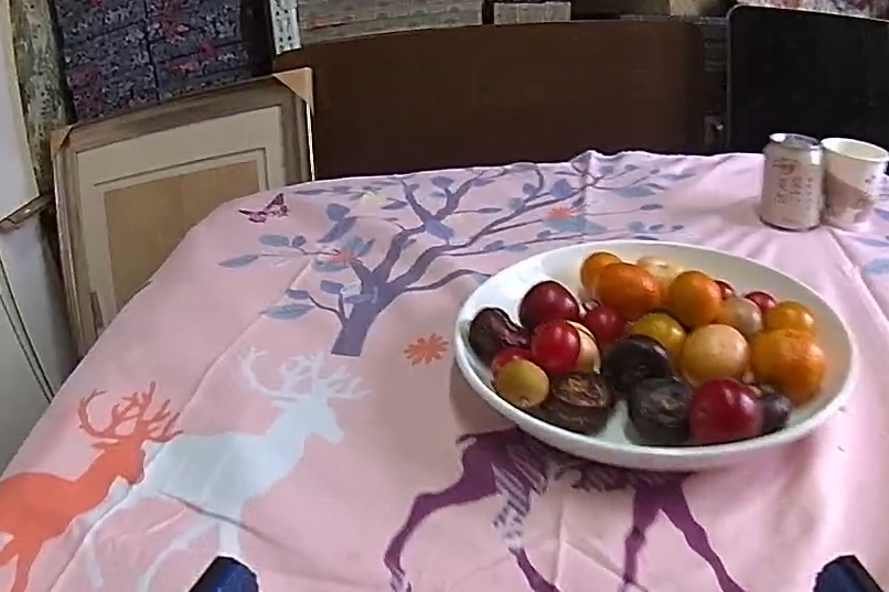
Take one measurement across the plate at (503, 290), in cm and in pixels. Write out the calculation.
Actual span ≈ 25.1 cm
Opposite edges: (455, 333), (853, 378)
Span in pixels = √((853 − 455)² + (378 − 333)²) = 401 px
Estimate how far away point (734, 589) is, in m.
0.292
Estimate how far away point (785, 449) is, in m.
0.372
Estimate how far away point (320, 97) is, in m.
1.285
